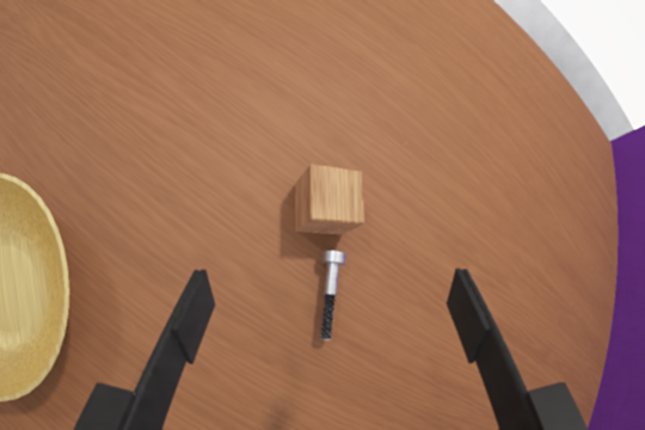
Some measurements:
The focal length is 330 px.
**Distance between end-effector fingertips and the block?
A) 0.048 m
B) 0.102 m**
B

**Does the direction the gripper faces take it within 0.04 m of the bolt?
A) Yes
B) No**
B

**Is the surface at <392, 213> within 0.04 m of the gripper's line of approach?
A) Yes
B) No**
B

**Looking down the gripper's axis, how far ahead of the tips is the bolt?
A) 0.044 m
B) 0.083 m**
B

